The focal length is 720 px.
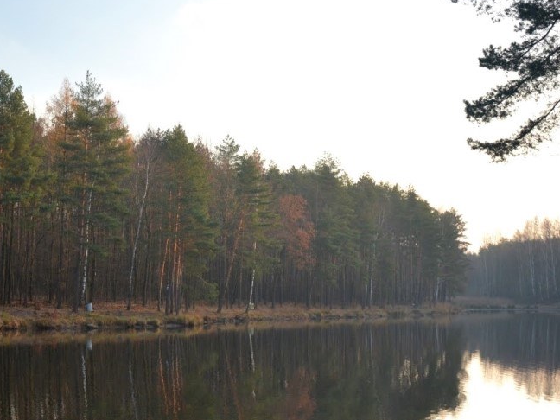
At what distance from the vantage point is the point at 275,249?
66.4 m

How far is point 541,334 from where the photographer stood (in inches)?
2276

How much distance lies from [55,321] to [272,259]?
77.6 feet

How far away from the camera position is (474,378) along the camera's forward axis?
2818 centimetres

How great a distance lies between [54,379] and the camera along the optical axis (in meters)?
21.0

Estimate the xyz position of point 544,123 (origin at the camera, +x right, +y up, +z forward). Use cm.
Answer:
(502, 165, 1513)

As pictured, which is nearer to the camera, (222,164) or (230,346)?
(230,346)

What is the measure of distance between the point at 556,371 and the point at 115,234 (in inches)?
1011

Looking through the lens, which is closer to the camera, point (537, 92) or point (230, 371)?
point (537, 92)

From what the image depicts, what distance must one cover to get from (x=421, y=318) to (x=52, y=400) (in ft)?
225

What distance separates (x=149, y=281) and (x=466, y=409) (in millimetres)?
41031

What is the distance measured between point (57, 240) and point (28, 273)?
3.73 metres

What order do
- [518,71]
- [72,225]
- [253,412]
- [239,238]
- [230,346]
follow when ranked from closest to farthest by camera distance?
[518,71], [253,412], [230,346], [72,225], [239,238]

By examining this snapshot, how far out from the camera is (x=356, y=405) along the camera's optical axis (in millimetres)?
20512

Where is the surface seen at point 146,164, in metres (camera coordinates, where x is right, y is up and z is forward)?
(-9.42, 3.20, 49.92)

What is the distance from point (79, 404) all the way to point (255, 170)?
1587 inches

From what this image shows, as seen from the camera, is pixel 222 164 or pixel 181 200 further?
pixel 222 164

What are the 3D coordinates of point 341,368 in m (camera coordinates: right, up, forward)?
(2.41, -6.40, 29.32)

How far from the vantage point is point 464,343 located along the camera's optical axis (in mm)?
46967

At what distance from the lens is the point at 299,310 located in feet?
232

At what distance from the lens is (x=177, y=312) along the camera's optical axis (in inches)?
2038

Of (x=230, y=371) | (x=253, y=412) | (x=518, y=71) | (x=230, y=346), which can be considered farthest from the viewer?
(x=230, y=346)

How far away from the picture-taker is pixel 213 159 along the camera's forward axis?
206 ft
